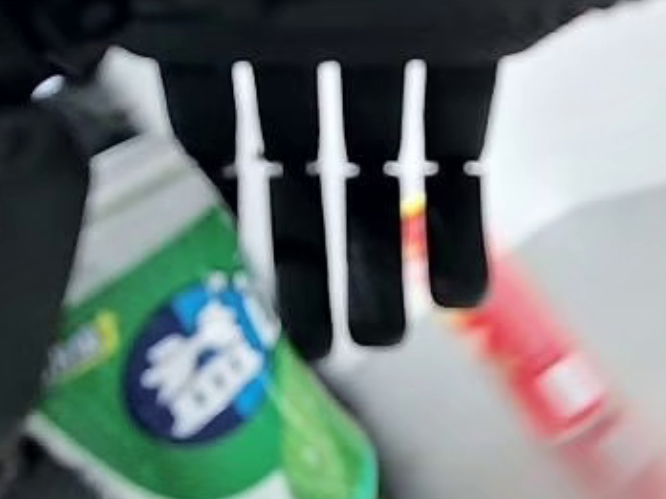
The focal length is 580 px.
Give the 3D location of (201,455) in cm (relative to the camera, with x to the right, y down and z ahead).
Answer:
(-2.0, 3.1, 9.3)

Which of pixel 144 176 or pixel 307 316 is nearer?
pixel 144 176

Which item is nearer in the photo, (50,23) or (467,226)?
(50,23)

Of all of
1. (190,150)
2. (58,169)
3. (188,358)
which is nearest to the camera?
(58,169)

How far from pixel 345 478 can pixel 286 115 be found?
0.246ft

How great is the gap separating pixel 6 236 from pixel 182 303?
3.5 centimetres

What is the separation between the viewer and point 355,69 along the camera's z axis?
0.120 m

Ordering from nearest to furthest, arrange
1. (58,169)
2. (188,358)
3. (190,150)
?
1. (58,169)
2. (188,358)
3. (190,150)

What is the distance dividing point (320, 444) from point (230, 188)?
2.26 inches

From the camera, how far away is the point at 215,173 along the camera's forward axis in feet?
0.412

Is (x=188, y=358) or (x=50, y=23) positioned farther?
(x=188, y=358)

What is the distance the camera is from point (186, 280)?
0.092 meters

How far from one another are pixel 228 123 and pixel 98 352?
5.7 centimetres

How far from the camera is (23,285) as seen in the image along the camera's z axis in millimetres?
63

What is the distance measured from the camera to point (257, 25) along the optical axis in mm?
70

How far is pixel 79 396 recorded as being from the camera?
3.47 inches

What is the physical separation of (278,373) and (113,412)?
2.6 centimetres

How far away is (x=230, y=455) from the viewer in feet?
0.310

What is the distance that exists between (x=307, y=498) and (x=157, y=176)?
5.8 cm

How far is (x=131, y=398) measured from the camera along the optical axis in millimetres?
89

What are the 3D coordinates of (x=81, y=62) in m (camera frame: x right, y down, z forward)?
(-0.028, -0.021, 0.064)

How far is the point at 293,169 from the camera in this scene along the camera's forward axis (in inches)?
5.34

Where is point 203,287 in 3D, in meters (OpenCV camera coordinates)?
(-0.020, 0.006, 0.093)
